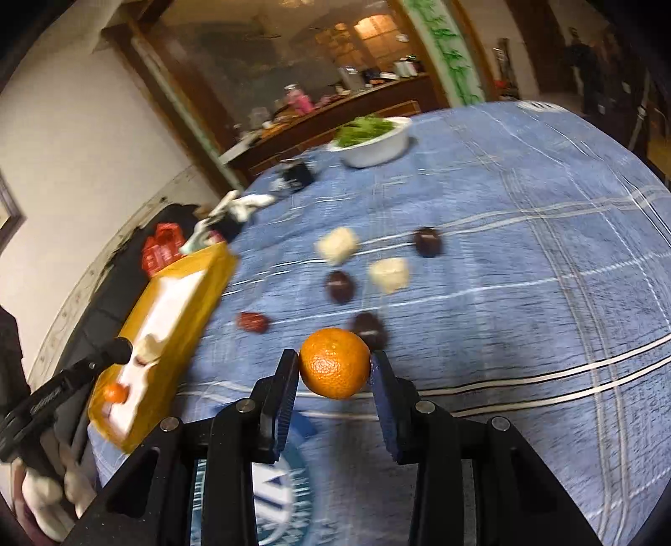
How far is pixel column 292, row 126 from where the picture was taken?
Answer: 103.2 centimetres
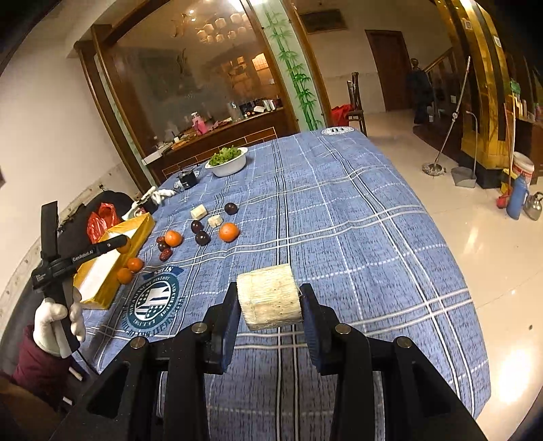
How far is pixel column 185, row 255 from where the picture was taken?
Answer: 37.3 centimetres
